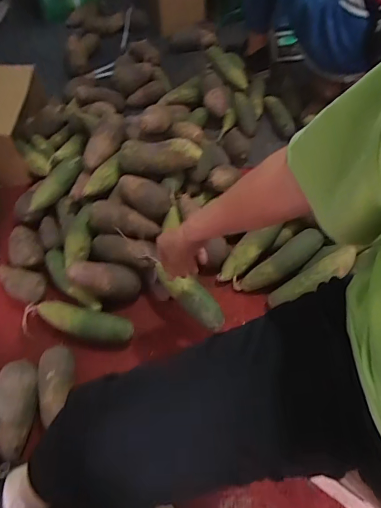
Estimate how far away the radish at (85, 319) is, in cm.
74.3
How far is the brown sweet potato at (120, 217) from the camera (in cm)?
81.7
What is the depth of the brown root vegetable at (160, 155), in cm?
84.4
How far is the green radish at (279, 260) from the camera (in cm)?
78.7
